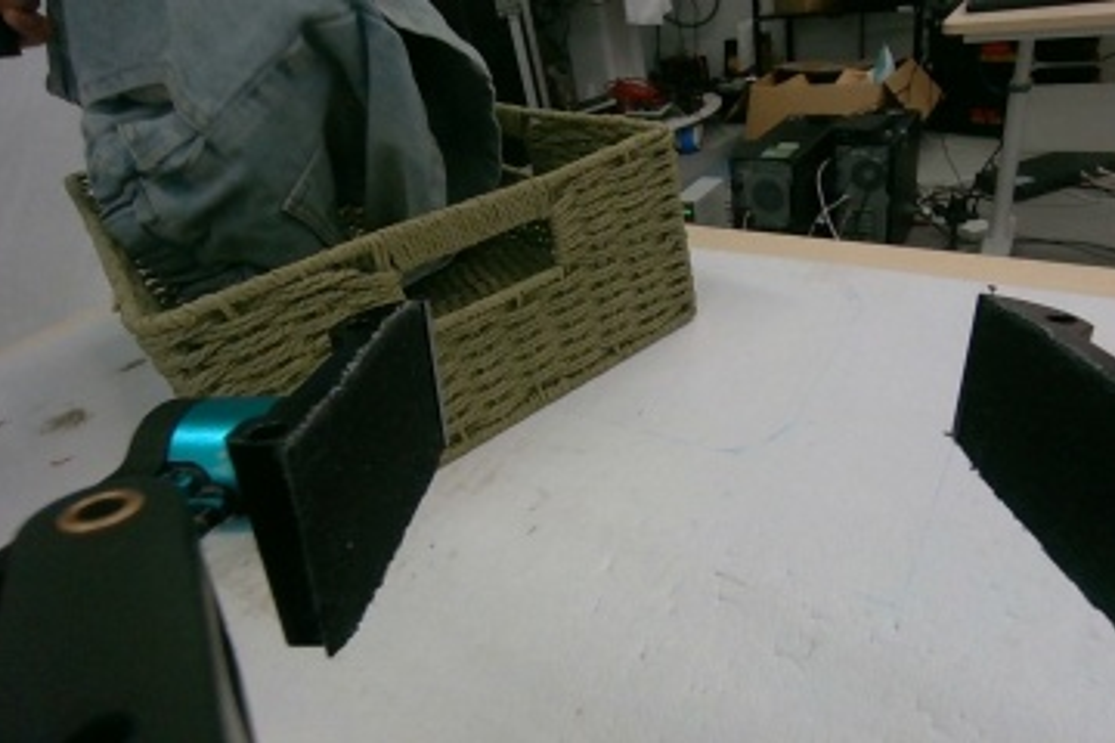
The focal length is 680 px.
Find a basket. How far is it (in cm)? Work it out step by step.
Position in the image: (562, 286)
Opposite edges: (138, 337), (685, 247)
Apparent span = sqrt((685 - 138)^2 + (337 - 247)^2) = 554 px
True span ≈ 26.5 cm
Distance from the camera = focal length * true span / apparent span = 680 * 26.5 / 554 = 32.5 cm
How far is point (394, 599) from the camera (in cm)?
27.1
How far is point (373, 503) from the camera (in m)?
0.085
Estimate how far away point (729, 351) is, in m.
0.390
